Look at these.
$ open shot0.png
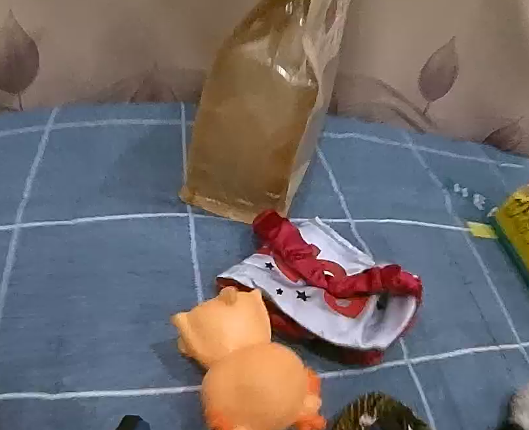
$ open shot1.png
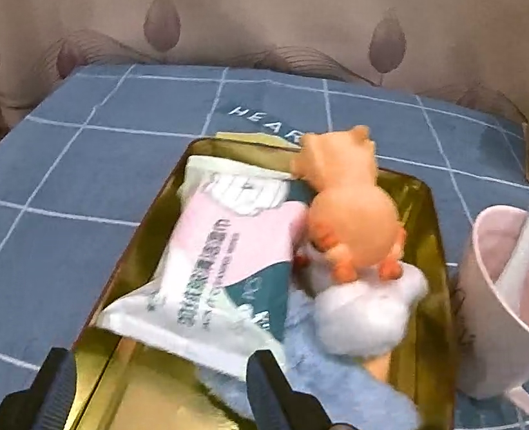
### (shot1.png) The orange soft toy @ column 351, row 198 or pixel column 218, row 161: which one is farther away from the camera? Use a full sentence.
Seen from the camera, of the orange soft toy @ column 351, row 198 and pixel column 218, row 161 the further one is pixel column 218, row 161.

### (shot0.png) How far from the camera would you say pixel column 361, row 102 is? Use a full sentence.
Pixel column 361, row 102 has a depth from the camera of 17.5 inches.

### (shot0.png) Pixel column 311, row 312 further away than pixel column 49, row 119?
nope

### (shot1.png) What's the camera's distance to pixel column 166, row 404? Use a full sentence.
In camera coordinates, pixel column 166, row 404 has a depth of 7.3 inches.

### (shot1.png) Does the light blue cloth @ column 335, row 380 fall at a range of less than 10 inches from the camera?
yep

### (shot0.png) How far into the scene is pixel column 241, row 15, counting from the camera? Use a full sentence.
Judging by eye, pixel column 241, row 15 is 13.7 inches from the camera.

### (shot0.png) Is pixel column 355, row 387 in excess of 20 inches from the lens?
nope

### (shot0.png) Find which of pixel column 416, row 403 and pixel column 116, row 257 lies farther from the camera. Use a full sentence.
Comparing pixel column 116, row 257 and pixel column 416, row 403, the more distant object is pixel column 116, row 257.

